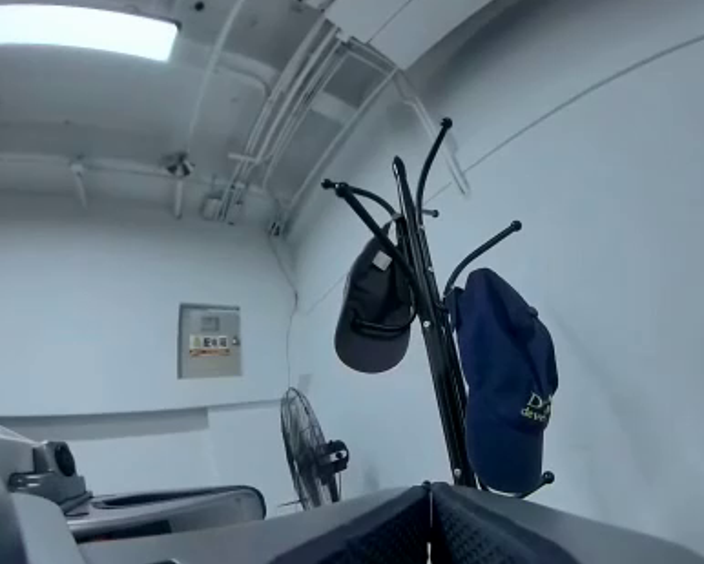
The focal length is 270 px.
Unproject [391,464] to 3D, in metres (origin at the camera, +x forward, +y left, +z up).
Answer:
(1.228, -0.165, -0.940)

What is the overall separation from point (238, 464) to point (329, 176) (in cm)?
229.6

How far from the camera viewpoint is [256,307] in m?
2.390

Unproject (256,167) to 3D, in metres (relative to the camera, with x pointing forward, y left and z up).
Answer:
(2.214, 0.761, 0.901)

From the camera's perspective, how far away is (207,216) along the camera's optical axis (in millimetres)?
2512

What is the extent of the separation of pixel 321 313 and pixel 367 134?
4.309 feet

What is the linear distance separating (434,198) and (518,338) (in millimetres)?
1159

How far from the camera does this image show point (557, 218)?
31.02 inches

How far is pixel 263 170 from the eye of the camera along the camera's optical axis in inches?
88.97

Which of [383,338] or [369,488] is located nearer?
[383,338]

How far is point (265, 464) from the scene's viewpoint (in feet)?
6.028

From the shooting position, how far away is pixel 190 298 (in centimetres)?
219.1

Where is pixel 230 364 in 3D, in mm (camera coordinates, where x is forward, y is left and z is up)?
(2098, 962, -595)

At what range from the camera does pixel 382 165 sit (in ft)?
5.669

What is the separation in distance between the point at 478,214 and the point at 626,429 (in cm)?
95.9

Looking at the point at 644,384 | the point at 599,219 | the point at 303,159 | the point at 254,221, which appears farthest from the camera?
the point at 254,221

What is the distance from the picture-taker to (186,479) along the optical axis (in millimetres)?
1607

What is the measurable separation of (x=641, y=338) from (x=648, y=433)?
0.280 meters

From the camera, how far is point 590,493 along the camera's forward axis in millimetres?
466

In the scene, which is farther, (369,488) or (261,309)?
(261,309)

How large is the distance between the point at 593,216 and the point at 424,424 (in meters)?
1.076

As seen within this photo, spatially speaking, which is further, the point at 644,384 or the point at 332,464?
the point at 332,464

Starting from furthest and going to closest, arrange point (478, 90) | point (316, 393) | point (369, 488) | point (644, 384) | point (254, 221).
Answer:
point (254, 221), point (316, 393), point (369, 488), point (478, 90), point (644, 384)
